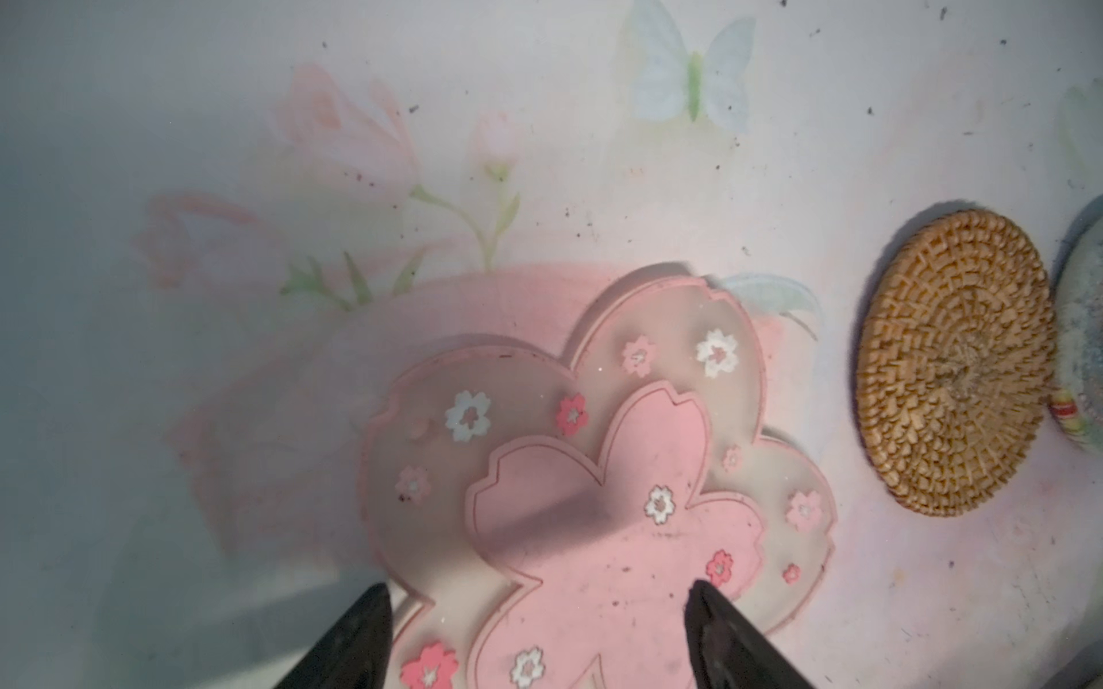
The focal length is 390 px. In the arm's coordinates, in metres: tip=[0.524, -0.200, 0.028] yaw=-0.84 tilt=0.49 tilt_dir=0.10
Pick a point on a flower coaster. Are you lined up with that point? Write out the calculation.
Flower coaster: at (596, 477)
Going straight down, the gripper lands at: (529, 560)
Gap right in the image ~ 0.020 m
Gap up in the image ~ 0.019 m
Image right, in the arm's axes = (cos(yaw), sin(yaw)) = (cos(-0.84), sin(-0.84)) = (0.667, -0.745)
Image up, in the arm's axes = (-sin(yaw), cos(yaw)) = (0.745, 0.667)
Move = gap right * image right + gap up * image up = 0.020 * (0.667, -0.745) + 0.019 * (0.745, 0.667) = (0.027, -0.002) m
Goal = tip + move = (0.524, -0.200) + (0.027, -0.002) = (0.551, -0.202) m
Length of the move = sqrt(0.027**2 + (-0.002)**2) = 0.027 m
Lined up (within 0.02 m)? 0.027 >= 0.02, so no
